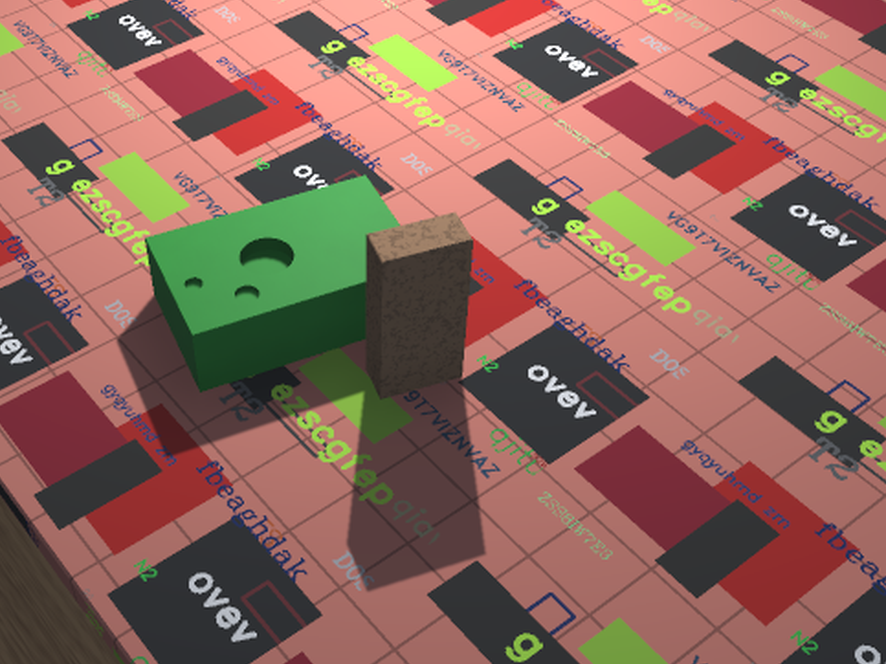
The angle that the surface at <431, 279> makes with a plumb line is 0 deg.
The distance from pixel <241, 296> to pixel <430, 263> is 15 cm.
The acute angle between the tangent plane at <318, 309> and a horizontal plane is 90 deg.
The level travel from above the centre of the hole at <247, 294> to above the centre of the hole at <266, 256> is 4 cm.
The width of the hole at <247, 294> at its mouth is 2 cm.
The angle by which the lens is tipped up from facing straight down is 44 deg.
